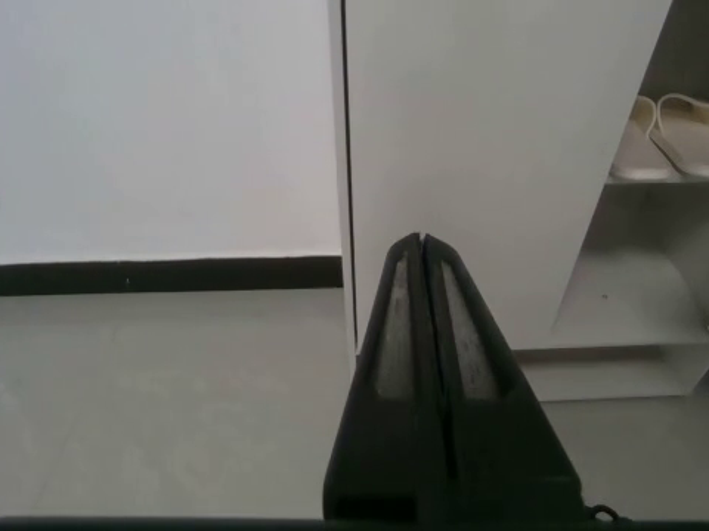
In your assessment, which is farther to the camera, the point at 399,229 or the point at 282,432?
the point at 282,432

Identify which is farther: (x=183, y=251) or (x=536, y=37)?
(x=183, y=251)

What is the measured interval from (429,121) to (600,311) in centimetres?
39.7

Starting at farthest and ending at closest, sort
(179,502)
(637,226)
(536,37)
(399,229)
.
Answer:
(637,226) → (179,502) → (399,229) → (536,37)

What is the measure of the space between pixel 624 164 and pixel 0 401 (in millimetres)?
864

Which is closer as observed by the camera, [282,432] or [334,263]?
[282,432]

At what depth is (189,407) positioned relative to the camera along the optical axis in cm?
68.8

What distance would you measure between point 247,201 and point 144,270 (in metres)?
0.226

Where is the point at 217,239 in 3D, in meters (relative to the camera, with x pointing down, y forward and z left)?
(-0.041, 0.777, 0.215)

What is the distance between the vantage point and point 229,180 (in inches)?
27.82

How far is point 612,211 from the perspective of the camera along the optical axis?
746mm

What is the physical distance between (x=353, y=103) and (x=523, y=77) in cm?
12.8

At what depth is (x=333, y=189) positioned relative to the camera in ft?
2.345

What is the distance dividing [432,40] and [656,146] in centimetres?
33.1

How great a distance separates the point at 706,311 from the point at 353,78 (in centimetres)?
55.8

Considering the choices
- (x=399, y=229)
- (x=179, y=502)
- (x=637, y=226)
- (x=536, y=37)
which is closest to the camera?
(x=536, y=37)

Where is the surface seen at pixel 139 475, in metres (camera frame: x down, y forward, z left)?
(0.267, 0.621, 0.272)

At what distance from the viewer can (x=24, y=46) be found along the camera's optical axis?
588mm

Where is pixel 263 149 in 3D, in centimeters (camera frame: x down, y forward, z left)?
(-16.0, 67.5, 12.4)

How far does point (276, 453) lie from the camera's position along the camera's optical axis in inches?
25.01

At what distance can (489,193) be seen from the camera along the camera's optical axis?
423 mm

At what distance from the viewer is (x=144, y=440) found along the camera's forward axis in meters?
0.657

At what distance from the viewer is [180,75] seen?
60.9 cm
